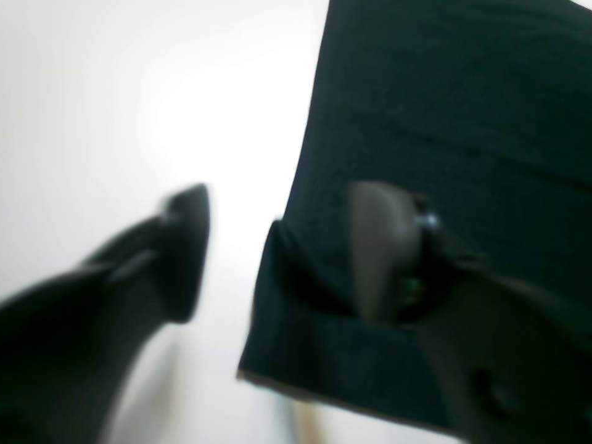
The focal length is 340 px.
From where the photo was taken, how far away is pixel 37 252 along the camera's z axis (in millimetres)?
205

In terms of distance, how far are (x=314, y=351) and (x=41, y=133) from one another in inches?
9.46

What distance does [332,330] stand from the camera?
202 mm

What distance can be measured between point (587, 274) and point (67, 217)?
0.34 metres

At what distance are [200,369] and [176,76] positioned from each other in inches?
8.20

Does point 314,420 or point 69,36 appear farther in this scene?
point 69,36

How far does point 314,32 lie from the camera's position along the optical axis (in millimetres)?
276

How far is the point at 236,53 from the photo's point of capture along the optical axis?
0.26 metres

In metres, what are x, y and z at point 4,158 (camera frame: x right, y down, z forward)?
(-0.203, -0.044, 0.225)

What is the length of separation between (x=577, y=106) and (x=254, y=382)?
32.1 centimetres

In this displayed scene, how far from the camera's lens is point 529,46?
0.29 metres

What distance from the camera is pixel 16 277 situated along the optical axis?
0.20 m

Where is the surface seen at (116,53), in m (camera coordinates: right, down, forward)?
(-0.140, -0.131, 0.257)

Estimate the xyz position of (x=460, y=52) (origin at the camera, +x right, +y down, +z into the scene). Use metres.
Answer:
(0.137, -0.141, 0.285)

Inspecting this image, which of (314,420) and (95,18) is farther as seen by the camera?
(95,18)

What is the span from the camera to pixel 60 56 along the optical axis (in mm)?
253

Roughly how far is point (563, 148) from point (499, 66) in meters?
0.08

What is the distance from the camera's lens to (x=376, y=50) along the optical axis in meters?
0.28

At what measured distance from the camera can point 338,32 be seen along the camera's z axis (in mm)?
279

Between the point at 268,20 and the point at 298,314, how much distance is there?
234mm
